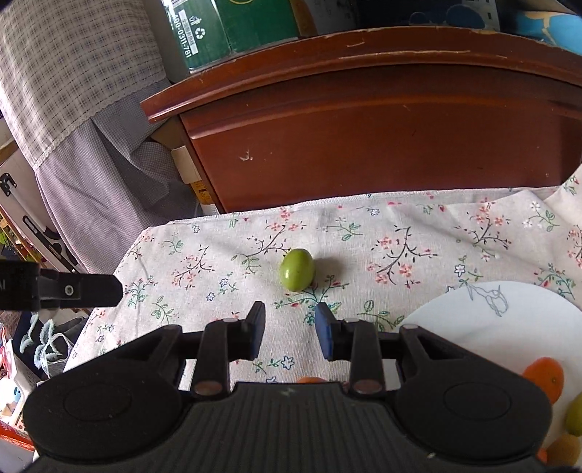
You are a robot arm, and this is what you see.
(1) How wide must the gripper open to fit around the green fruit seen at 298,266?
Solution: ~2.7 cm
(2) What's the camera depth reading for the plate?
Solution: ~12.6 cm
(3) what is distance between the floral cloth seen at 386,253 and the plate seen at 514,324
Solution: ~11.7 cm
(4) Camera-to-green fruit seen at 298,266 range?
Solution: ~20.3 cm
